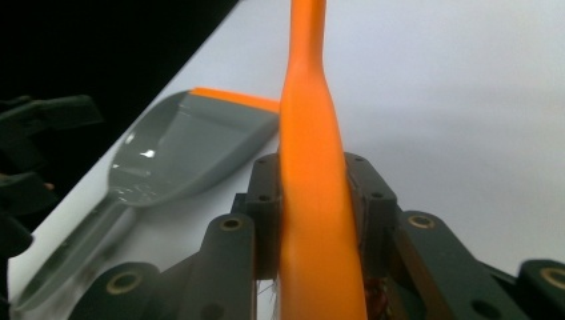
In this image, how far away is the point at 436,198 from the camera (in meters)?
0.15

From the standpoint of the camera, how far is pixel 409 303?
6.2 cm

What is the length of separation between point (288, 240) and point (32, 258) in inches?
15.86

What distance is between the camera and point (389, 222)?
7.5 cm

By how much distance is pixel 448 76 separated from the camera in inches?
7.48

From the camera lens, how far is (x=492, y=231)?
13.1cm

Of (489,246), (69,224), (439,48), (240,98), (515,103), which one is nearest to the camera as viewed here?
(489,246)

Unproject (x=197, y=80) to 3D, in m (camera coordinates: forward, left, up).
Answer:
(0.385, 0.112, 0.104)

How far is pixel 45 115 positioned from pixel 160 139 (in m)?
0.12

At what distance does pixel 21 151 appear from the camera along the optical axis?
22.6 centimetres

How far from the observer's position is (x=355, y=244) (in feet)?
0.26

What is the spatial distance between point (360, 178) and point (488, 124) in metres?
0.12

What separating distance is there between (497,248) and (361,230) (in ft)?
0.30

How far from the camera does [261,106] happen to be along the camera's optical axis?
26.9cm

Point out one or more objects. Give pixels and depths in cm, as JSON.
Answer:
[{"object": "orange handle", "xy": [313, 174], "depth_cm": 8.5}]

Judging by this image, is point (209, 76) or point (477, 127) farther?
point (209, 76)

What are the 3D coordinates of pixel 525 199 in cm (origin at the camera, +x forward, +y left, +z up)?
(13.1, -11.1, -1.8)

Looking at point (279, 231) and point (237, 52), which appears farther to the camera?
point (237, 52)
